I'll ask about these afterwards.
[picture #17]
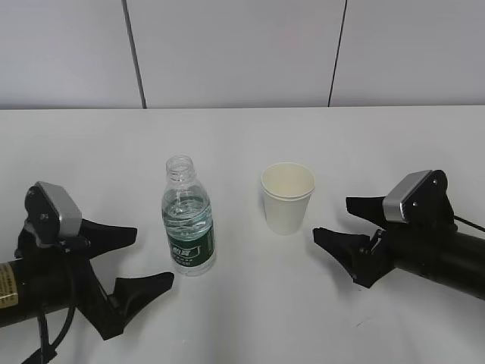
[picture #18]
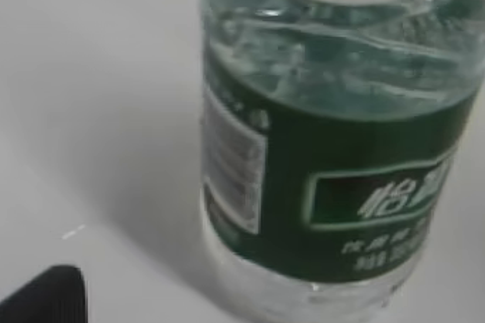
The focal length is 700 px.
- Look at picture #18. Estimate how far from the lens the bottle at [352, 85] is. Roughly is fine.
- About 12 centimeters.
